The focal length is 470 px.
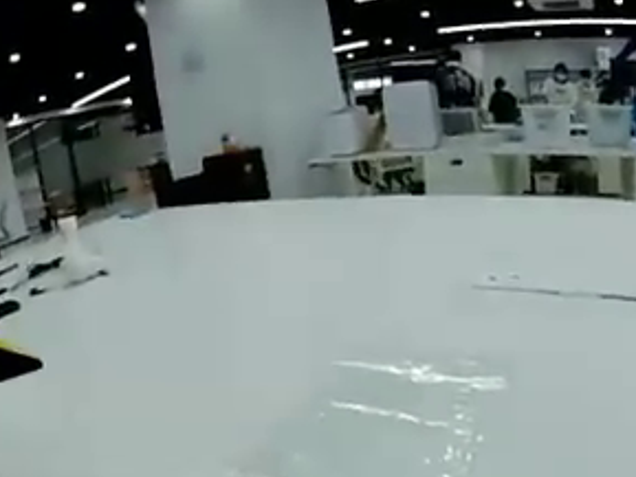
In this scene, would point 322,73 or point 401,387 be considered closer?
point 401,387

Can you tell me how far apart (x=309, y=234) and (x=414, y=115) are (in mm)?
1786

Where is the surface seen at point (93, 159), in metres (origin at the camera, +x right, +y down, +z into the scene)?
(-2.935, -1.097, 5.563)

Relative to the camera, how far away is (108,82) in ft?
17.265

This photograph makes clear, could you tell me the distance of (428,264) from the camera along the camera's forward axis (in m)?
0.727

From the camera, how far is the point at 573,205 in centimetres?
100.3

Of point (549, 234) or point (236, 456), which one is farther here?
point (549, 234)

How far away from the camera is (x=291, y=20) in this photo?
119.33 inches

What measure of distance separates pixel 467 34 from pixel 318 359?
21.293 ft

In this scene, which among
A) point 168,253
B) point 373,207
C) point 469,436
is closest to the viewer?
point 469,436

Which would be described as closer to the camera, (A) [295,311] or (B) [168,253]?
(A) [295,311]

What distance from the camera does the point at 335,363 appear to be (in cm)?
46.3

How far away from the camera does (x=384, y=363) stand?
451 millimetres

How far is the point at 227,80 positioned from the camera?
113.83 inches

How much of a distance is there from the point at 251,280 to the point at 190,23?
2.792 metres

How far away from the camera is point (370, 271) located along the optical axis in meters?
0.727

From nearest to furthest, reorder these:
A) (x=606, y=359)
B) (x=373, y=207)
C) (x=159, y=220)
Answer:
1. (x=606, y=359)
2. (x=373, y=207)
3. (x=159, y=220)

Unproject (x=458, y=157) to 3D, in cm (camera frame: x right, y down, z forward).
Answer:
(75.9, -44.9, 241.3)

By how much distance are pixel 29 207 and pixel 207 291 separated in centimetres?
591.9

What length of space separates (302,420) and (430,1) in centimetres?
629.2

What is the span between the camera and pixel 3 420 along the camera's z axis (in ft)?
1.308

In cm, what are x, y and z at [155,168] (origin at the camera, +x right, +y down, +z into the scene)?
(-124.7, -55.9, 340.6)

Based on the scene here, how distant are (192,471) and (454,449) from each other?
0.666ft
